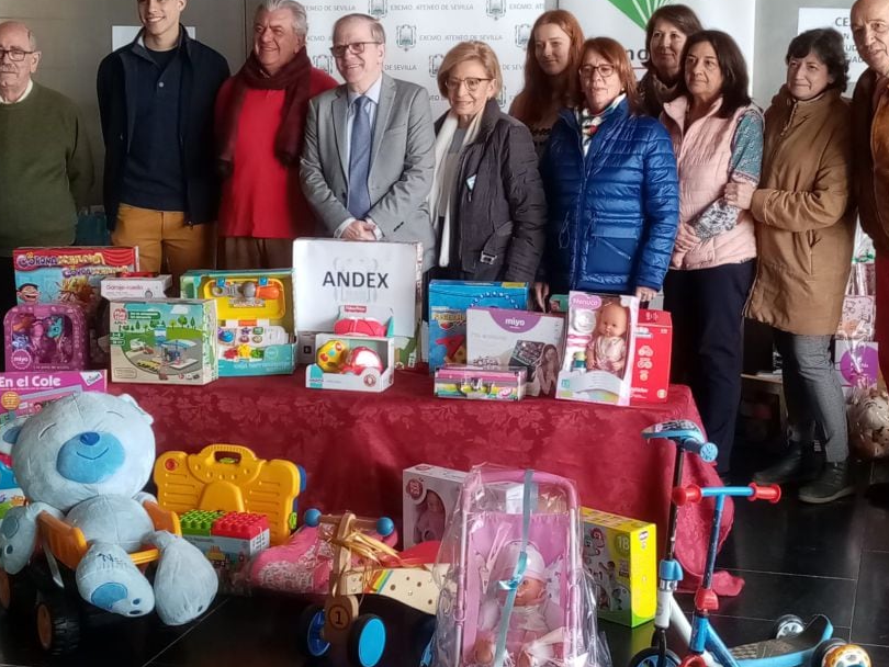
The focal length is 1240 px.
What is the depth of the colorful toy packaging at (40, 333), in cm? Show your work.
Edges: (4, 338), (88, 338)
Actual span ~ 23.1 cm
Span in the image = 88 - 4 = 84 px
Depth = focal length * actual span / span in the image = 1240 * 23.1 / 84 = 341.0 cm
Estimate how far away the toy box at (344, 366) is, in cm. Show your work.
Edges: (305, 368), (393, 374)
Actual span ~ 23.3 cm
Span in the image = sqrt((393 - 305)**2 + (374 - 368)**2) = 88 px
Depth = focal length * actual span / span in the image = 1240 * 23.3 / 88 = 328.3 cm
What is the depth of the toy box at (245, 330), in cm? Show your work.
Edges: (180, 293), (292, 293)
Actual span ~ 30.8 cm
Span in the image = 292 - 180 = 112 px
Depth = focal length * actual span / span in the image = 1240 * 30.8 / 112 = 341.0 cm
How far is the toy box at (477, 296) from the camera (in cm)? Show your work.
Edges: (427, 306), (528, 306)
Actual span ~ 26.8 cm
Span in the image = 528 - 427 = 101 px
Depth = focal length * actual span / span in the image = 1240 * 26.8 / 101 = 329.0 cm
